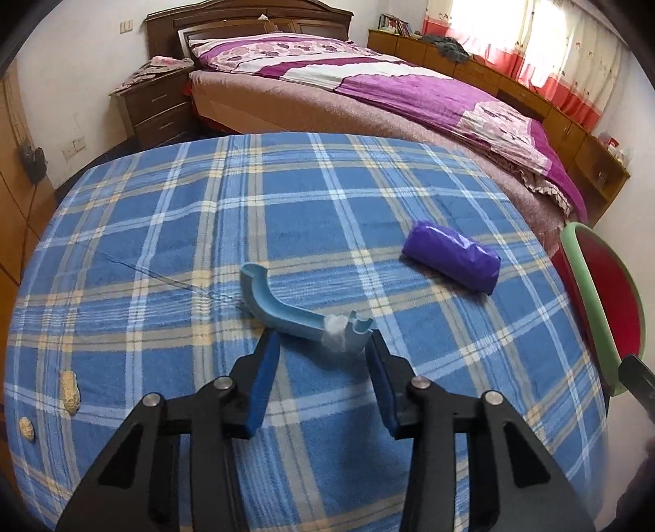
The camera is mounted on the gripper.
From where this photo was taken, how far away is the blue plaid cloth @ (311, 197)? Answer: 19.8 cm.
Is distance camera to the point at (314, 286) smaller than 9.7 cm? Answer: No.
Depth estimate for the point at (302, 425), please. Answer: 10.4 cm.
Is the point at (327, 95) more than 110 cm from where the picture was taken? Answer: No.
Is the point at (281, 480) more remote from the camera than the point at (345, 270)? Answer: No.
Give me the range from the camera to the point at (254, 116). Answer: 89.5 cm.
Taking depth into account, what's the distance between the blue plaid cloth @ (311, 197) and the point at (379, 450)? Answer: 18.2 cm.
